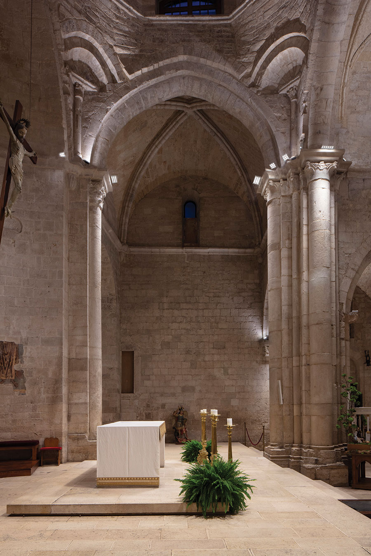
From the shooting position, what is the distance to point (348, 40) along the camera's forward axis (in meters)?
10.7

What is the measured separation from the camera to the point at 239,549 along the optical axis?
16.7ft

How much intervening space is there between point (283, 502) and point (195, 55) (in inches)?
393

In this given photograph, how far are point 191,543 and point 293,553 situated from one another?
989 mm

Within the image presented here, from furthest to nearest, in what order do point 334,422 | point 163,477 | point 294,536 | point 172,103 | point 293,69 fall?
point 172,103 > point 293,69 > point 334,422 > point 163,477 > point 294,536

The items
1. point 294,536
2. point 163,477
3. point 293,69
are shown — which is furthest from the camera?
point 293,69

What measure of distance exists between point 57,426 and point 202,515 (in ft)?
17.0

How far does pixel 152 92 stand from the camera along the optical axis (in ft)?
42.3

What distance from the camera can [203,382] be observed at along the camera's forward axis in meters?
17.9

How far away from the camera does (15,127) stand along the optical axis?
7453 mm

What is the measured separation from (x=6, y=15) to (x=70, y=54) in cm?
149

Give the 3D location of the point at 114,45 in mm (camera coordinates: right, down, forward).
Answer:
(-1622, -5338, 12375)

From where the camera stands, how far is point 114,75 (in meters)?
12.4

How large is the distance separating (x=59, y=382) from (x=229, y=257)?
30.9 feet

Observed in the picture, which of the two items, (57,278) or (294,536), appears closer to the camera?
(294,536)

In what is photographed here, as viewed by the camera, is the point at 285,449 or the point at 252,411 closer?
the point at 285,449

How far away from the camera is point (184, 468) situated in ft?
29.6

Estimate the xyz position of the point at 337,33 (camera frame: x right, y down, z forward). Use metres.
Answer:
(3.02, -4.86, 10.69)

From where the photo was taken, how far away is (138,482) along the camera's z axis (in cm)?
723

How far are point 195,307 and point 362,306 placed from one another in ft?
19.6

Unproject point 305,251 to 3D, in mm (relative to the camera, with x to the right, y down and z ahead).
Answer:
(2442, -551, 11000)

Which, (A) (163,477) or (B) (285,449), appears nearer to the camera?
(A) (163,477)

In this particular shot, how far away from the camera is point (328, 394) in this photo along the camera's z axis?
10.3 meters
